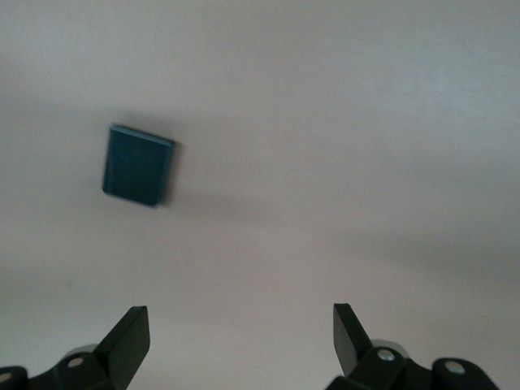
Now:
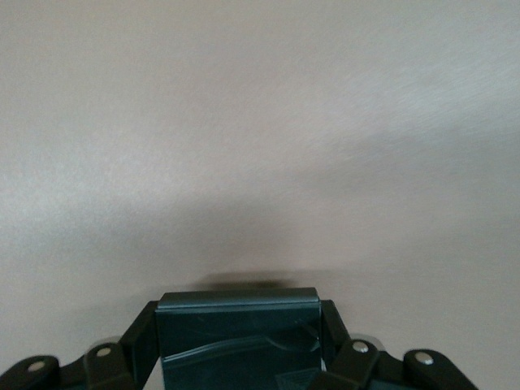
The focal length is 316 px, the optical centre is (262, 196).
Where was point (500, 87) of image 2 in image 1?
[294, 73]
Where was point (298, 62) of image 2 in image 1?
[208, 22]
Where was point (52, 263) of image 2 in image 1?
[58, 76]
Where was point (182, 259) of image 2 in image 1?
[125, 99]
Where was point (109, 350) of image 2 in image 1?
on the gripper
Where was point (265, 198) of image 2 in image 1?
[172, 84]
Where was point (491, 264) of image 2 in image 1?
[263, 153]
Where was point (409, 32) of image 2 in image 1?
[263, 29]
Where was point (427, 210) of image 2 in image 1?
[244, 118]
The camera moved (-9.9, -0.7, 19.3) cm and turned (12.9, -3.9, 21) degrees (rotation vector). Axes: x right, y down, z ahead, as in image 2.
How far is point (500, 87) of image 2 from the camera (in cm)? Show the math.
In image 1: (294, 73)
Lens distortion: small
With the camera's turn undone = (294, 73) rotated by (-12.9, 3.9, -21) degrees = (282, 141)
Parallax in x = 282 − 500 = -218 px
Pixels from centre = 282 − 262 = 20 px
Depth = (focal length × move right − pixels from centre × move ahead) / parallax = (316 × (-9.9) − 20 × 19.3) / (-218) = (-3128.4 − 386) / (-218) = -3514.4 / (-218) = 16.1 cm
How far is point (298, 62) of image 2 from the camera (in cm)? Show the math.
In image 1: (208, 22)
Lens distortion: small
With the camera's turn undone = (208, 22) rotated by (-12.9, 3.9, -21) degrees = (192, 129)
Parallax in x = 192 − 298 = -106 px
Pixels from centre = 192 − 262 = -70 px
Depth = (focal length × move right − pixels from centre × move ahead) / parallax = (316 × (-9.9) − (-70) × 19.3) / (-106) = (-3128.4 − (-1351)) / (-106) = -1777.4 / (-106) = 16.8 cm
